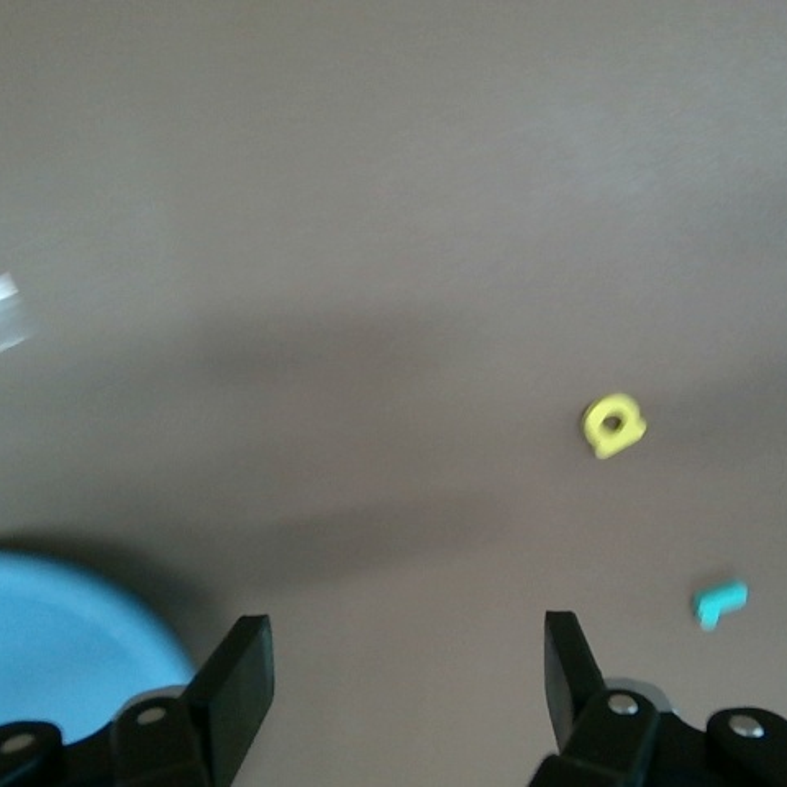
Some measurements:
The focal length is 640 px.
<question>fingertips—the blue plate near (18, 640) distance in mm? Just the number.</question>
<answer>259</answer>
